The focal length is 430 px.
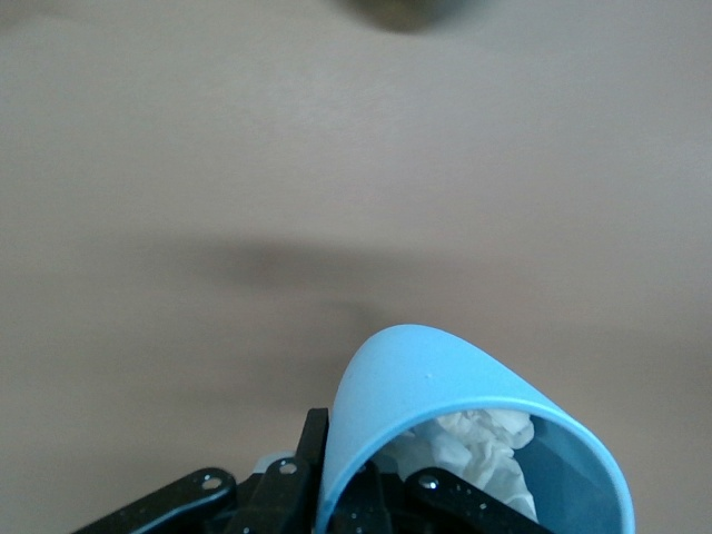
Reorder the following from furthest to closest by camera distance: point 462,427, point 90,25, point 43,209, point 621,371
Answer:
point 621,371
point 43,209
point 90,25
point 462,427

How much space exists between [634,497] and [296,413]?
30.0 cm

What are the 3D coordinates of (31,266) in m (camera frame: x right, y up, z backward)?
(-0.218, 0.004, -0.284)

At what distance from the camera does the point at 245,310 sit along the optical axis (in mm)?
302

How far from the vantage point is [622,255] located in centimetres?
31.7

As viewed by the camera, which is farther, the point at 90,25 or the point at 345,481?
the point at 90,25

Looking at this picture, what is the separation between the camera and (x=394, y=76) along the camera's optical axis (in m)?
0.28

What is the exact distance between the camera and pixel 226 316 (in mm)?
302

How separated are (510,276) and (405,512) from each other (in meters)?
0.23

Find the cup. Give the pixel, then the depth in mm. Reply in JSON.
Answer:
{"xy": [445, 384], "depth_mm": 120}

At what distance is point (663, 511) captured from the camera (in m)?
0.37

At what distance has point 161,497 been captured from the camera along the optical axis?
10.4 cm

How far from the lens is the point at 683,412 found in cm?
35.1

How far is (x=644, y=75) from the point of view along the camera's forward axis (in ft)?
0.95

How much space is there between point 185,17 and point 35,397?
0.910 feet

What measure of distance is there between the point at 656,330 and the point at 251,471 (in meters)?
0.33

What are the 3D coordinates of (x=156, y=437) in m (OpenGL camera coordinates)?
(-0.151, -0.123, -0.318)

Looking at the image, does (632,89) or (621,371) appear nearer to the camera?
(632,89)
